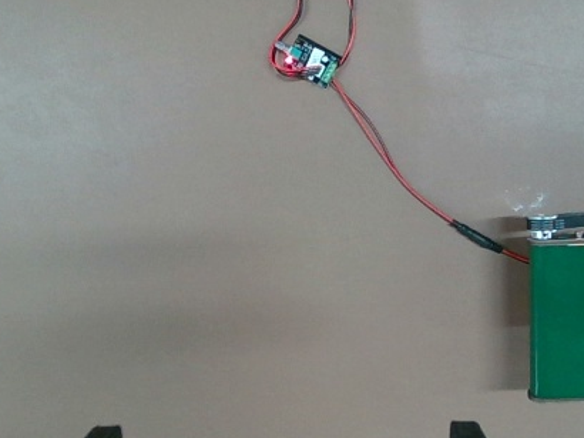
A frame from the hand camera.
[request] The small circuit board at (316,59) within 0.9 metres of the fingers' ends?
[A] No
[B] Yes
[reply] B
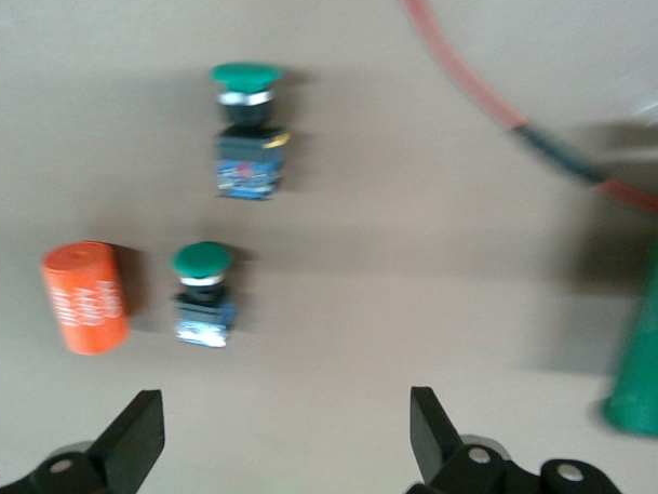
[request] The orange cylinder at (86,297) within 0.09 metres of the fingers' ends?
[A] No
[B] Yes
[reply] A
